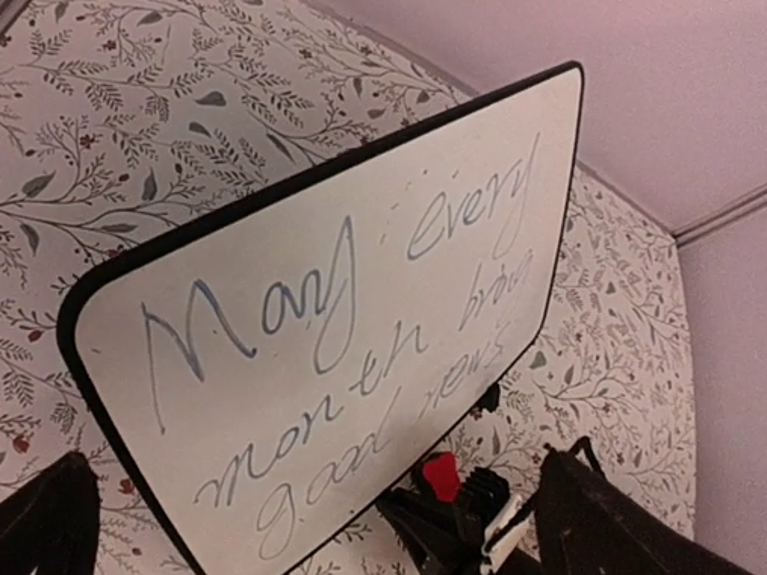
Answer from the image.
Operator: Suppose a hand presses on the camera-view left side of the red eraser and shoves it sideways; will the red eraser go toward the gripper or away from the gripper?
Robot: away from the gripper
Operator: In a sideways sweep starting at the far right edge of the camera view, does the gripper line up with the red eraser before or after its current spot?
Robot: before
